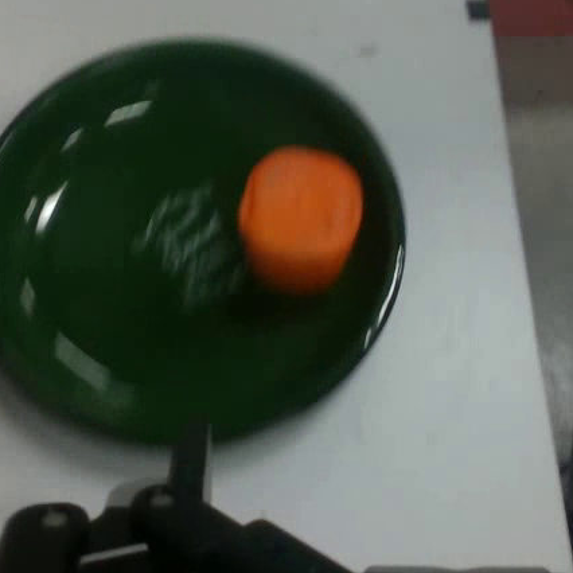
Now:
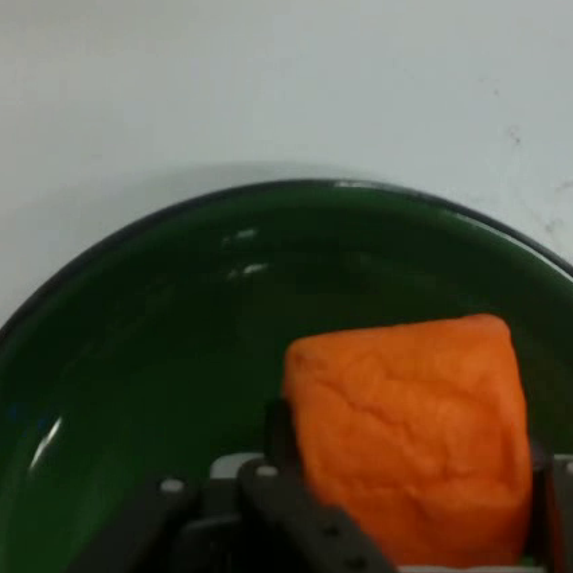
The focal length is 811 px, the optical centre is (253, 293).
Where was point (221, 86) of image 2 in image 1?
[147, 4]
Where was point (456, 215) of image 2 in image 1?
[270, 59]
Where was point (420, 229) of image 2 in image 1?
[251, 67]
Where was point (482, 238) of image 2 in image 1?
[283, 71]
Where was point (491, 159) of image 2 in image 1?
[300, 42]
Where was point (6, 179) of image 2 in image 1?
[22, 52]
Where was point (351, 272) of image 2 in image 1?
[216, 95]
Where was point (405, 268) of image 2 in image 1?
[245, 92]
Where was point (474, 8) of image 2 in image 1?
out of view
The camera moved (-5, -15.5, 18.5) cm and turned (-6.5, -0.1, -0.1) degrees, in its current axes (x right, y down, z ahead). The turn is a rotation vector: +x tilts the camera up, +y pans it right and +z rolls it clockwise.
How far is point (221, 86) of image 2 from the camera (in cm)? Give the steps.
Match in image 1: (147, 4)
Lens distortion: small
Without the rotation = (147, 4) rotated by (6.5, 0.1, 0.1) degrees = (144, -105)
Disparity in y = -105 - 86 = -191 px
Pixels from centre = -105 - 293 = -398 px
Depth = (focal length * move down - pixels from centre * move ahead) / disparity = (811 * (-15.5) - (-398) * 18.5) / (-191) = (-12570.5 - (-7363)) / (-191) = -5207.5 / (-191) = 27.3 cm
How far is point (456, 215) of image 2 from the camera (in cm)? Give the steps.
Match in image 1: (270, 59)
Lens distortion: small
Without the rotation = (270, 59) rotated by (6.5, 0.1, 0.1) degrees = (273, -44)
Disparity in y = -44 - 215 = -259 px
Pixels from centre = -44 - 293 = -337 px
Depth = (focal length * move down - pixels from centre * move ahead) / disparity = (811 * (-15.5) - (-337) * 18.5) / (-259) = (-12570.5 - (-6234.5)) / (-259) = -6336 / (-259) = 24.5 cm
